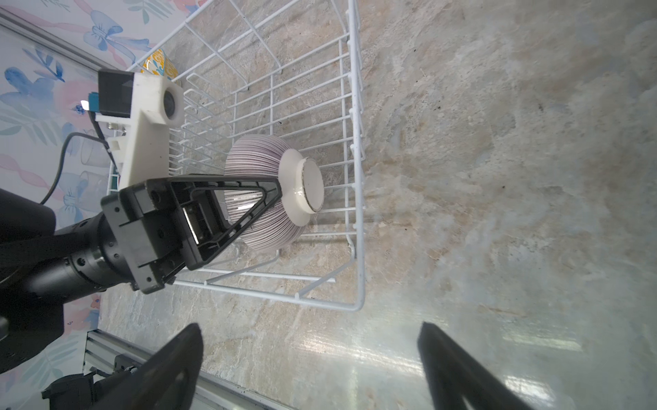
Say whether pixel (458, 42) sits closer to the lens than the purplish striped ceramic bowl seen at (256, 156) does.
No
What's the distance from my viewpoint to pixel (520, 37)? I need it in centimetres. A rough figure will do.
21 centimetres
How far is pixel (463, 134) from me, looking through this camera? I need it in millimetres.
224 millimetres
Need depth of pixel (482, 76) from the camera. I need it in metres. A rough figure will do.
0.22 metres
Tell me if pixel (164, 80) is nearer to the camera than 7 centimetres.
No
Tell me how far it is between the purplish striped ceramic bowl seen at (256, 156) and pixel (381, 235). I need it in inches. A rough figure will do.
6 inches
